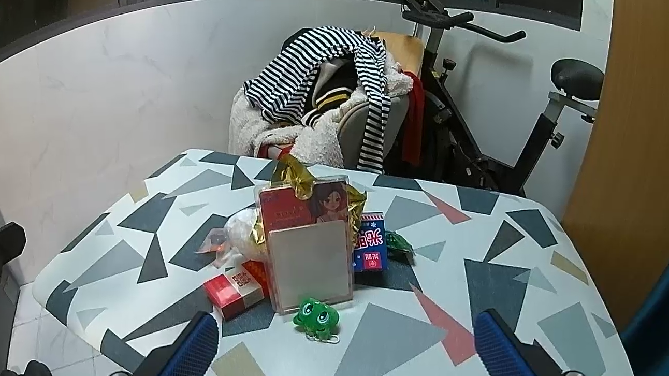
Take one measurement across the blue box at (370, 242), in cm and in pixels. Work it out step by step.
Actual span ≈ 7.9 cm
Endpoints: (370, 213), (370, 271)
Span in the image = 271 - 213 = 58 px
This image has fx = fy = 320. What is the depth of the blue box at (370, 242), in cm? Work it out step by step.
Depth = focal length × actual span / span in the image = 320 × 7.9 / 58 = 43.6 cm
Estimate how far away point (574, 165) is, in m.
1.004
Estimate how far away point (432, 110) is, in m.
1.200
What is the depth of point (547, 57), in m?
0.954
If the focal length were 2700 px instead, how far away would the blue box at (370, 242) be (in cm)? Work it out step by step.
Depth = focal length × actual span / span in the image = 2700 × 7.9 / 58 = 367.8 cm
